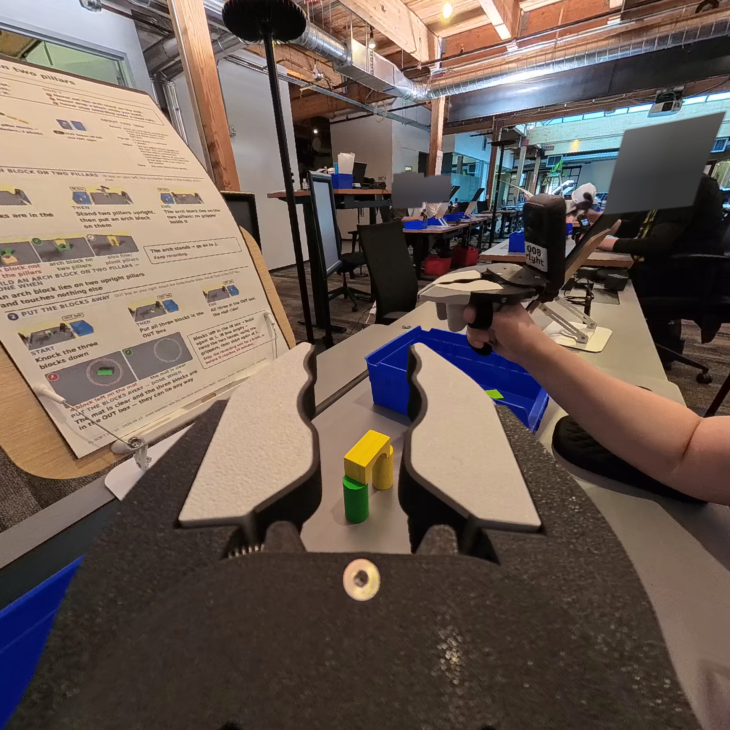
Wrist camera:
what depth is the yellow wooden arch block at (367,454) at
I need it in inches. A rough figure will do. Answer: 14
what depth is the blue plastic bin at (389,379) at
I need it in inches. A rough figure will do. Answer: 22
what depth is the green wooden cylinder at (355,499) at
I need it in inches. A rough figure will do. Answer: 14
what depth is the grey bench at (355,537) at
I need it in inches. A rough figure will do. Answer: 14
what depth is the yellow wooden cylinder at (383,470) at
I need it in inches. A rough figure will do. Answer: 16
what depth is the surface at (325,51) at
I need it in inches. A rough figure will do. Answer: 144
